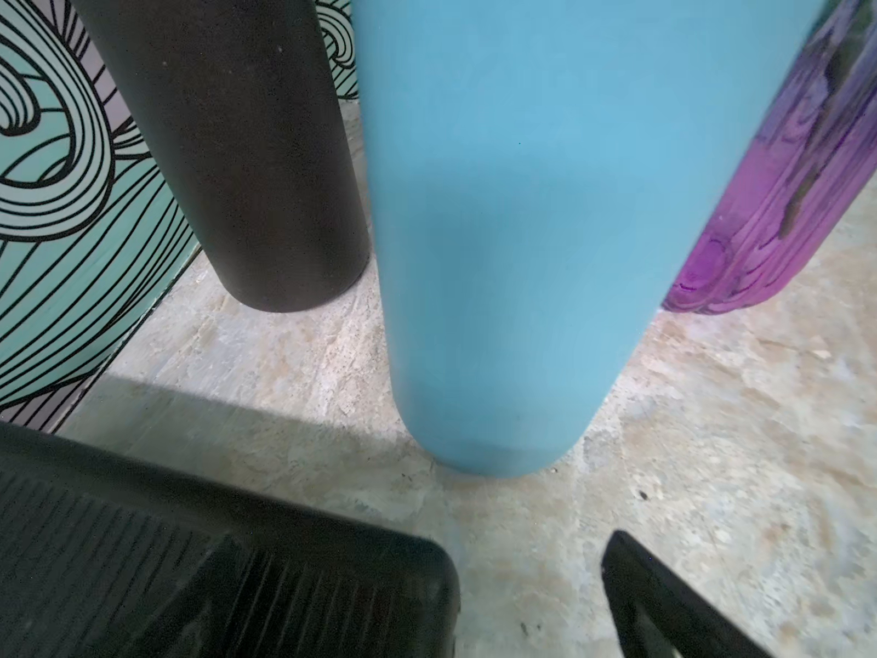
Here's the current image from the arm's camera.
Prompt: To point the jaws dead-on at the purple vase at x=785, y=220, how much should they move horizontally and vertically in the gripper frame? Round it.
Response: right 17 centimeters, up 6 centimeters

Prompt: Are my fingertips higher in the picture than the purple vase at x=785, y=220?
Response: no

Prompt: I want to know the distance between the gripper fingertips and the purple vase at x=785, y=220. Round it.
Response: 22 centimeters

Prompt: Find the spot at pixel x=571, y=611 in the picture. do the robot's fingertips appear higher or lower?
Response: higher

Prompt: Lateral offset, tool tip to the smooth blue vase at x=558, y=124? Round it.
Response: right 2 centimeters

